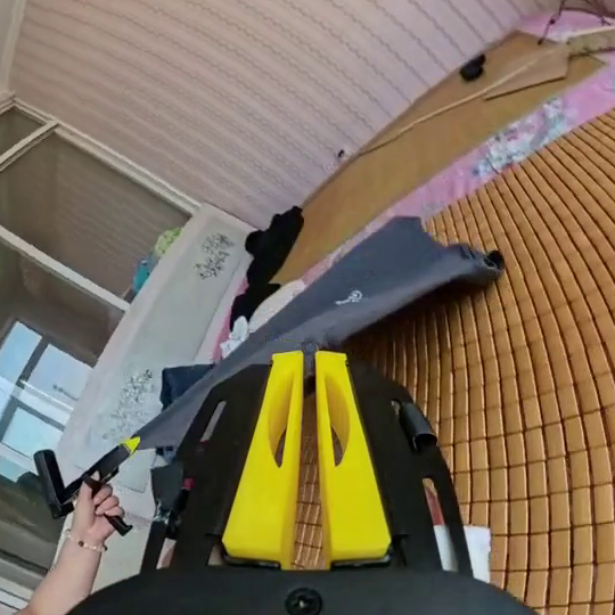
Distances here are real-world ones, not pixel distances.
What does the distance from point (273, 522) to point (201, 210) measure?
6.622 feet

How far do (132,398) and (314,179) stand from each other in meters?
1.40

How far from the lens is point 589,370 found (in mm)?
255

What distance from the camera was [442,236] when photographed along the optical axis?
60.2 cm

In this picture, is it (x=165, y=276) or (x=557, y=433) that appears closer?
(x=557, y=433)

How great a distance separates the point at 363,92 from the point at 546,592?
5.392 ft

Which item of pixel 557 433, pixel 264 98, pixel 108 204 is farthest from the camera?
pixel 108 204

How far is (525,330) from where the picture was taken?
1.149 ft

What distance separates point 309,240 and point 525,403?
1.10 m

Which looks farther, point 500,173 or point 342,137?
point 342,137

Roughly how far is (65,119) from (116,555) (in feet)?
7.94

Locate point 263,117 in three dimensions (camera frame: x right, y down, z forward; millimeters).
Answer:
(-210, -943, 1439)

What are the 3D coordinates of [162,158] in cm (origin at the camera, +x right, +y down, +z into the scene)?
(-84.3, -89.7, 168.2)

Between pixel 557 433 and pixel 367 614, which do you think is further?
pixel 557 433

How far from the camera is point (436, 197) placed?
0.70 m

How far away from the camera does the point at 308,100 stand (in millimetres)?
1343

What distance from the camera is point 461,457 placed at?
324 mm

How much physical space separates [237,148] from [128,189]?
75.7 cm

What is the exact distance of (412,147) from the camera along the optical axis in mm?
977

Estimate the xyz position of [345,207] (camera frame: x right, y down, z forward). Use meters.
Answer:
(0.142, -0.373, 1.166)

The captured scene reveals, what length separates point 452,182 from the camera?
67.9cm

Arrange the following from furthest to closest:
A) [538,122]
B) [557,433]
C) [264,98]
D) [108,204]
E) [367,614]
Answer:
[108,204] > [264,98] > [538,122] > [557,433] > [367,614]

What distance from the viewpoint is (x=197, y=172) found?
1733 millimetres
